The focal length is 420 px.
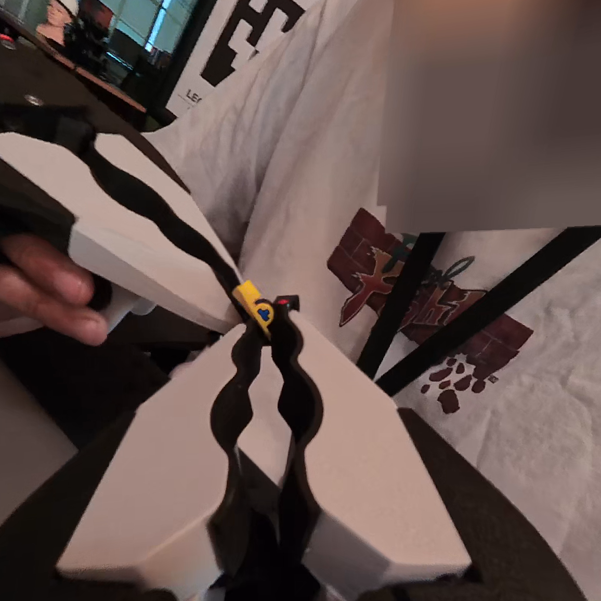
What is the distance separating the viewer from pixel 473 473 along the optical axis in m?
0.078

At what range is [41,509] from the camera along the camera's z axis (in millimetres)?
64

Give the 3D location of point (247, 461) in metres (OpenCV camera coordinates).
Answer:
(-0.039, 0.117, 0.282)

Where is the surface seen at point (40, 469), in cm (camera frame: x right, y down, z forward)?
(-14.1, 9.2, 20.3)

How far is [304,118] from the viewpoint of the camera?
1.171ft

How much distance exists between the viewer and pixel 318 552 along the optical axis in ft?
0.211

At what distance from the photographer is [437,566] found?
59 millimetres

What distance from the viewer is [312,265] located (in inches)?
12.78

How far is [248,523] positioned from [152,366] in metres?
0.147

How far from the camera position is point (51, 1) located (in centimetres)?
332.4

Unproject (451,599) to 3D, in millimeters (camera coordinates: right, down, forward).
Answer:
(22, 43, 55)

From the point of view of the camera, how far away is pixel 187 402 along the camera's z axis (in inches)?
3.68

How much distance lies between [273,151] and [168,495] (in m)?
0.353

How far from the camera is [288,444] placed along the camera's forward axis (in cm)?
31.5
